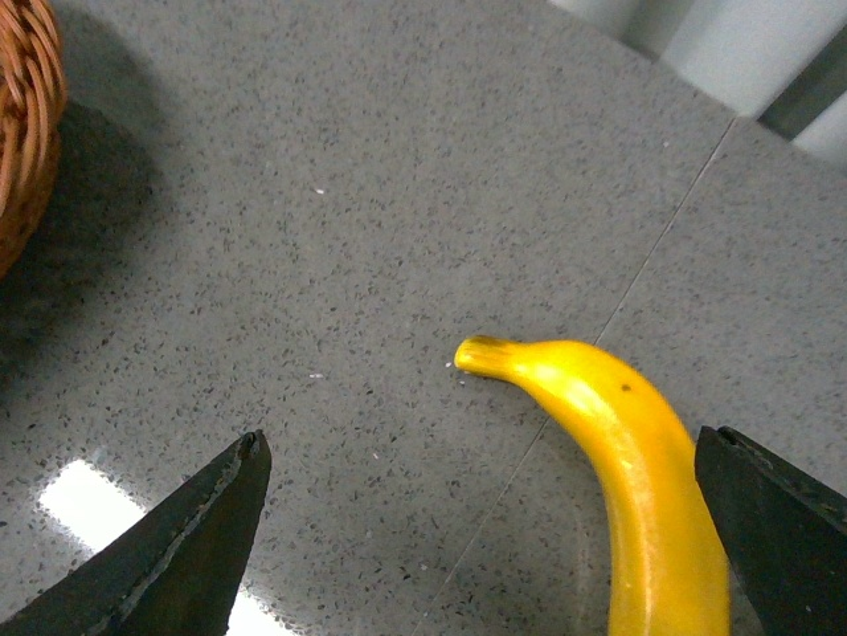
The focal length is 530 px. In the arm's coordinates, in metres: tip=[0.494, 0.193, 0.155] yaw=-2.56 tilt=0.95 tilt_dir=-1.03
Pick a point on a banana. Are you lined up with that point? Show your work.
Banana: pixel (622, 452)
Where the gripper would land if lowered vertically: (419, 506)
Error right in the picture ≈ 0.076 m
Error up in the picture ≈ 0.019 m
Picture right, in the arm's axes = (cos(yaw), sin(yaw)) = (cos(-2.56), sin(-2.56)) = (-0.836, -0.549)
Picture up, in the arm's axes = (-sin(yaw), cos(yaw)) = (0.549, -0.836)
Move = error right · picture right + error up · picture up = 0.076 · (-0.836, -0.549) + 0.019 · (0.549, -0.836) = (-0.053, -0.058) m
Goal = tip + move = (0.494, 0.193) + (-0.053, -0.058) = (0.441, 0.135) m
Length of the move = √((-0.053)² + (-0.058)²) = 0.079 m
Lined up (within 0.02 m)? 0.079 ≥ 0.02, so no
